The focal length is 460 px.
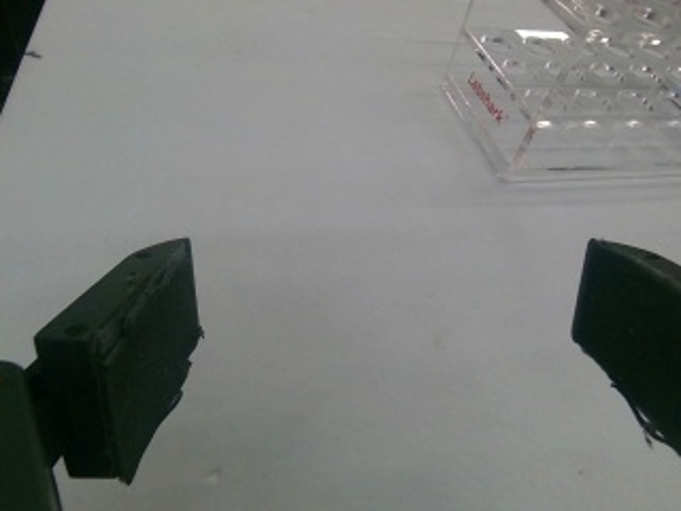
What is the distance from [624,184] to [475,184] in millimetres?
81

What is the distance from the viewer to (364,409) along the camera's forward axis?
0.444 feet

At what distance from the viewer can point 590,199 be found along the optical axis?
21.6cm

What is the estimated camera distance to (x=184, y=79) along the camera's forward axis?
0.735 feet

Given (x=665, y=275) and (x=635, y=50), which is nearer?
(x=665, y=275)

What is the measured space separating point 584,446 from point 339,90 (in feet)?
0.623

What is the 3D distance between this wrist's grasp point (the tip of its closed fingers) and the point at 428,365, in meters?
0.049

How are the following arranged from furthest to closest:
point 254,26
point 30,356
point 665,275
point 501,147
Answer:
1. point 254,26
2. point 501,147
3. point 30,356
4. point 665,275

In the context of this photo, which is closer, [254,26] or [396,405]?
[396,405]

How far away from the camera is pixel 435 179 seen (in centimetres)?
20.6

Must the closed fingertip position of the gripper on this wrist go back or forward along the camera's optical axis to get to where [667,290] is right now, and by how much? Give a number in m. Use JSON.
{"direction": "back", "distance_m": 0.035}

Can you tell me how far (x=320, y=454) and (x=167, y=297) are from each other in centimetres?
7.0

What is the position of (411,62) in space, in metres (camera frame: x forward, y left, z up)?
(0.269, -0.042, 0.113)

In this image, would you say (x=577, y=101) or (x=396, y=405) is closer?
(x=396, y=405)

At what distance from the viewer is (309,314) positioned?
153 mm

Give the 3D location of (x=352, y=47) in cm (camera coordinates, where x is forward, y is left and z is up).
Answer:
(27.0, -0.7, 12.2)

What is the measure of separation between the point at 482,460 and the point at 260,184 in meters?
0.126

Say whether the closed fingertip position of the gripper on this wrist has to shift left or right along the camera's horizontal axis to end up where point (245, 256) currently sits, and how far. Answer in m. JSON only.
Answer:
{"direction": "left", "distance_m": 0.043}

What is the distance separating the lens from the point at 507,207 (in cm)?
20.2

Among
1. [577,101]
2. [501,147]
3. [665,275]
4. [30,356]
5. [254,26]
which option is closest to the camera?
[665,275]

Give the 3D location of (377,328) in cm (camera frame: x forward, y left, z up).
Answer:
(15.3, -1.2, -2.4)

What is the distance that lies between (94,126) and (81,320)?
157mm

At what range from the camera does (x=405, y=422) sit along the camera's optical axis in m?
0.135

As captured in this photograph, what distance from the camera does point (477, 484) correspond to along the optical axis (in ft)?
0.417

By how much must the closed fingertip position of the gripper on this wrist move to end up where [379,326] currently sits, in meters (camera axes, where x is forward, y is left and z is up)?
(0.041, -0.003, -0.017)

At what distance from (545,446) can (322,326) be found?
0.076m

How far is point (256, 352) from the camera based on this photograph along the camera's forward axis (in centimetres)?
14.1
